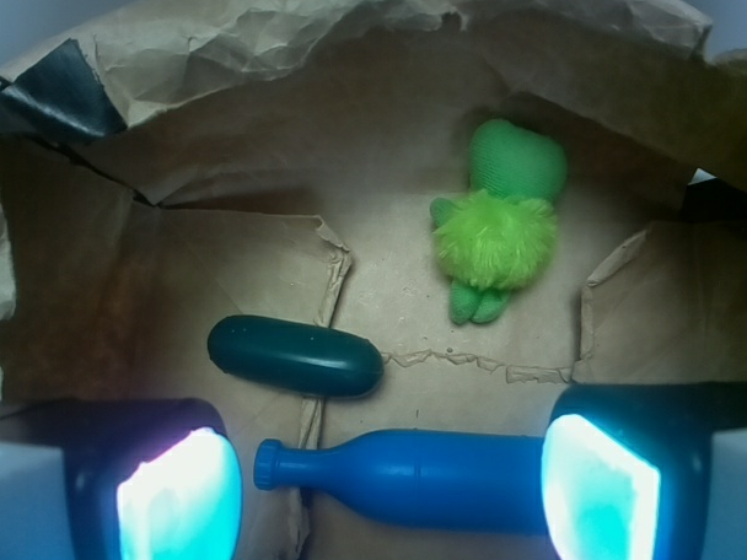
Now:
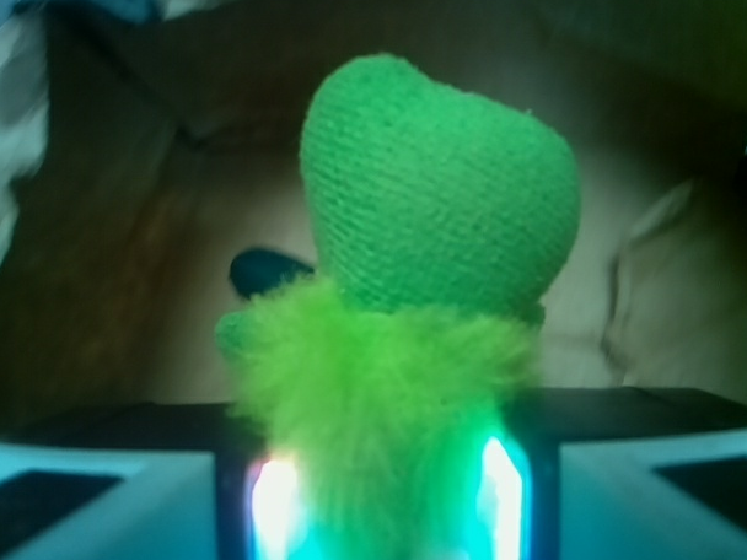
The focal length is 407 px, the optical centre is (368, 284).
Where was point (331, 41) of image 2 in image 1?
[287, 103]
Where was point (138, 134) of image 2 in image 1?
[92, 212]
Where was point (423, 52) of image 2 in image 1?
[382, 109]
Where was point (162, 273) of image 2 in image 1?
[133, 344]
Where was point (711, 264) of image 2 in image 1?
[664, 296]
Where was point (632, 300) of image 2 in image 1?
[594, 336]
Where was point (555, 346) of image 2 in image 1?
[529, 384]
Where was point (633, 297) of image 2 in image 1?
[595, 334]
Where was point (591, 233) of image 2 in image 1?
[553, 274]
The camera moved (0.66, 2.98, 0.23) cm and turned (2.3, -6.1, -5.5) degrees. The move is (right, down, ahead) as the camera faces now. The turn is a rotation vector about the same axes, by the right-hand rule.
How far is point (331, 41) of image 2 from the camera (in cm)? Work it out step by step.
In image 1: (287, 103)
Lens distortion: too large to triangulate
Depth: about 15.0 cm
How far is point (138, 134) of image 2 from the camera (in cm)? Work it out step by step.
In image 1: (92, 212)
Lens distortion: too large to triangulate
Depth: about 15.6 cm
